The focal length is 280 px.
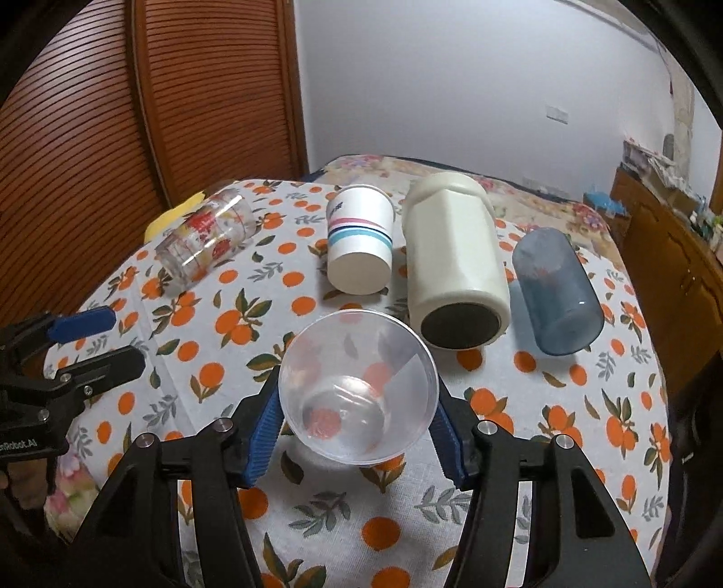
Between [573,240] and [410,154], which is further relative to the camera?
[410,154]

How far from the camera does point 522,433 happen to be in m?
0.15

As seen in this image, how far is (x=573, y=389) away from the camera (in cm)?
16.1

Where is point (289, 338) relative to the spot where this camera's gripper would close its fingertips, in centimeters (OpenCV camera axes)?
(-5.1, -0.7, 8.1)

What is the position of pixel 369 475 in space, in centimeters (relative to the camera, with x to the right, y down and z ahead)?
(0.9, 10.1, 13.9)

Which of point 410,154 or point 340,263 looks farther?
point 410,154

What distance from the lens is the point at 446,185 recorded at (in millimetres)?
208

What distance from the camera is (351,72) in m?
1.56

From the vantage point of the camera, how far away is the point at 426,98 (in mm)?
1543

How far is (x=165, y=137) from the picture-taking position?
572 mm

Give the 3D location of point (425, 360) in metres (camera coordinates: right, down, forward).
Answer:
(0.026, 0.022, 0.098)

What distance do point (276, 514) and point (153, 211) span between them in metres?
0.88

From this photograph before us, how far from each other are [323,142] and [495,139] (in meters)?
1.38

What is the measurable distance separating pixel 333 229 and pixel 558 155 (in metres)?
2.16

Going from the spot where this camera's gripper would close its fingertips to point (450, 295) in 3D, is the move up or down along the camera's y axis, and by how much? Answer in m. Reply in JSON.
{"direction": "up", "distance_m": 0.039}

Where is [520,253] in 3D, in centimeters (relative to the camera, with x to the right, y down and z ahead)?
(15.2, -4.2, 21.8)

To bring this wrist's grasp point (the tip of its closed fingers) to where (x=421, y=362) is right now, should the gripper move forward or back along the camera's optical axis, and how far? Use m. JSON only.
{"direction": "back", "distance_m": 0.030}

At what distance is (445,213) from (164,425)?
0.26 m

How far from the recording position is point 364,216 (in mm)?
225

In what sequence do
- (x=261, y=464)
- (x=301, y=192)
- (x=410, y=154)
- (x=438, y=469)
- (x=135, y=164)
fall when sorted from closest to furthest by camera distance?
1. (x=261, y=464)
2. (x=438, y=469)
3. (x=301, y=192)
4. (x=135, y=164)
5. (x=410, y=154)

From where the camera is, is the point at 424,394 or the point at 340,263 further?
the point at 340,263

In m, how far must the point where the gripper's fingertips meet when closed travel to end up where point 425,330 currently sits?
0.07

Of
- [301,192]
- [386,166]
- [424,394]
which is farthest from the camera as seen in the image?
[386,166]

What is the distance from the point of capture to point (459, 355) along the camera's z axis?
0.638ft

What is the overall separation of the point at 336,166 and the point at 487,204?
113.4 centimetres

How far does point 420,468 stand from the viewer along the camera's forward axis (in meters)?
0.14

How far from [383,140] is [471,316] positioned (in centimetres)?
214.9
